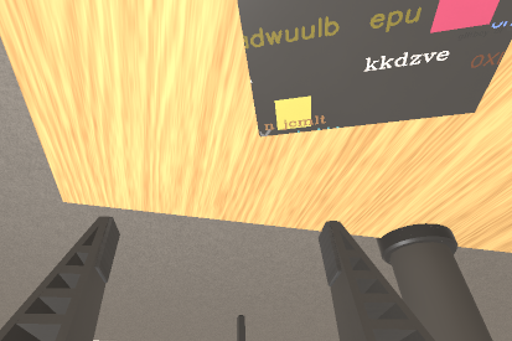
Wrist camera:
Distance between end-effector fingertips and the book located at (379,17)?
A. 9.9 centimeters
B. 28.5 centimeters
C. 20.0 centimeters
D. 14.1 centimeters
D. 14.1 centimeters
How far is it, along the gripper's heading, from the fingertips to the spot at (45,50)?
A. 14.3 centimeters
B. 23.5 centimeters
A. 14.3 centimeters
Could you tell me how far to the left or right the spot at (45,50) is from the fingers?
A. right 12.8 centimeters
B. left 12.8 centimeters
B. left 12.8 centimeters
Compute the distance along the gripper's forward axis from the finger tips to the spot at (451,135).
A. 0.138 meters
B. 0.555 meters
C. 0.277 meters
A. 0.138 meters
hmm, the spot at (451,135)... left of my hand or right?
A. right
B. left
A. right
